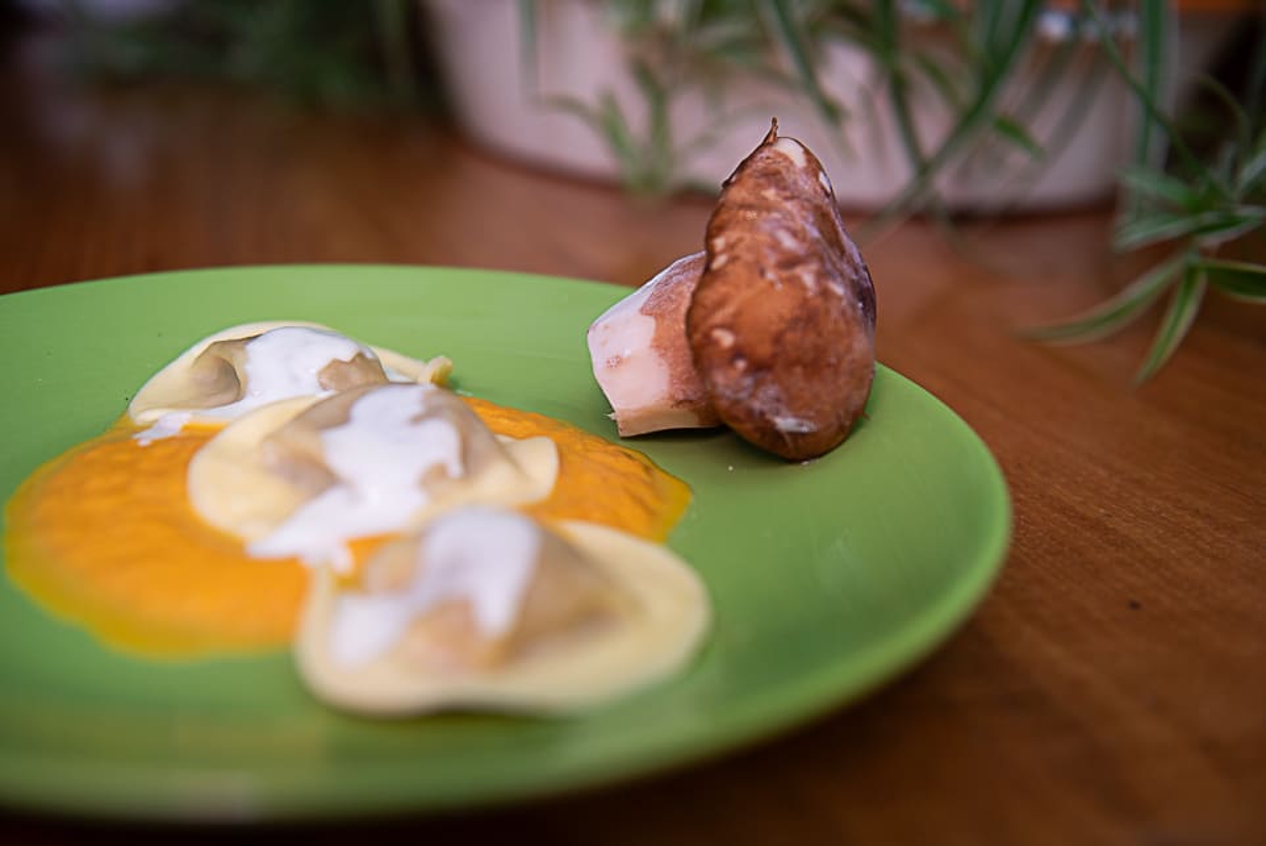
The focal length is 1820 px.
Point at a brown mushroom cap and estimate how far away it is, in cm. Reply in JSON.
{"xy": [784, 305], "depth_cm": 31.5}
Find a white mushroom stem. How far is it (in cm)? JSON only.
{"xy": [651, 355], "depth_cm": 34.2}
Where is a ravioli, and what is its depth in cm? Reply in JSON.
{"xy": [501, 617], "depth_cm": 26.0}
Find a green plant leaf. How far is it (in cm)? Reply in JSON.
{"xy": [1114, 307], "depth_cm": 44.5}
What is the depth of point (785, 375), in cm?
31.9
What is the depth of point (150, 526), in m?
0.30
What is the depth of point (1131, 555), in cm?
32.4
